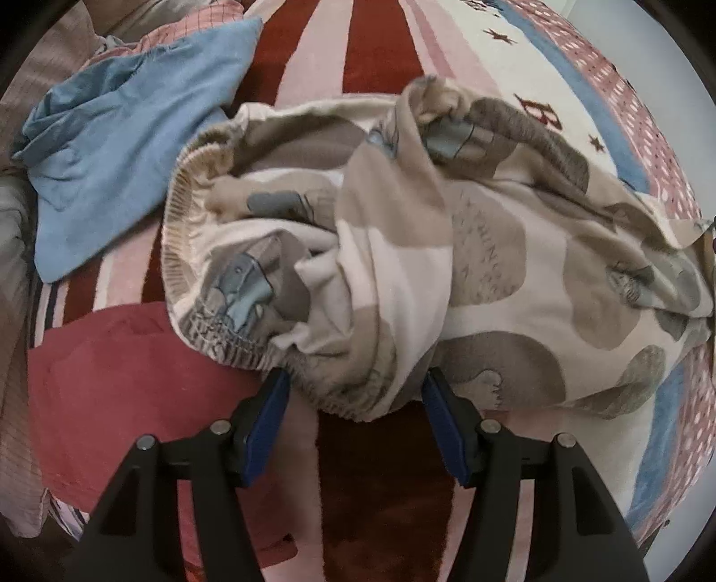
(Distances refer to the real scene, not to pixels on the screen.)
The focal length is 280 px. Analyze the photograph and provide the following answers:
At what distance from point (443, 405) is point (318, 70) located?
0.286 m

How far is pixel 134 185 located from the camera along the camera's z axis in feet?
0.467

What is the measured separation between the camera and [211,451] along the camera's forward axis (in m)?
0.062

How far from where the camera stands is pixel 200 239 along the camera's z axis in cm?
13.1

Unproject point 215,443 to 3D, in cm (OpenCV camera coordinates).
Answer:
(-4.1, 4.2, 6.5)

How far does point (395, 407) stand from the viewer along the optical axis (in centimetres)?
11.0

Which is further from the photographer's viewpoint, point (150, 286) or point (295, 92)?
point (295, 92)

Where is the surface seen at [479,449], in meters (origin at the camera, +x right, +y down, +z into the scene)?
(0.037, 0.044, 0.067)

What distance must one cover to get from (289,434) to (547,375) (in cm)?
14.0

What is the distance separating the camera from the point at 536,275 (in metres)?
0.129

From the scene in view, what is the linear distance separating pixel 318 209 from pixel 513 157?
0.122 meters

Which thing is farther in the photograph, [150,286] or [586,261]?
[150,286]

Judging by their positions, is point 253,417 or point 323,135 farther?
point 323,135

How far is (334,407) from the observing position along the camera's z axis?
0.119 m

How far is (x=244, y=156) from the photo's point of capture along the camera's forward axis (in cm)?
15.0

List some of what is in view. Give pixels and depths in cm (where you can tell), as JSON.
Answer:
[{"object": "red cloth", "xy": [112, 394]}, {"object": "blue garment", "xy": [117, 148]}, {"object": "cream pants", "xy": [470, 250], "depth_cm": 12.8}, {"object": "striped blanket", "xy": [371, 40]}]

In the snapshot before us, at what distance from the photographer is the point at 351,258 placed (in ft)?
0.344

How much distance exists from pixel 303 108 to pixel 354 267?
0.127m
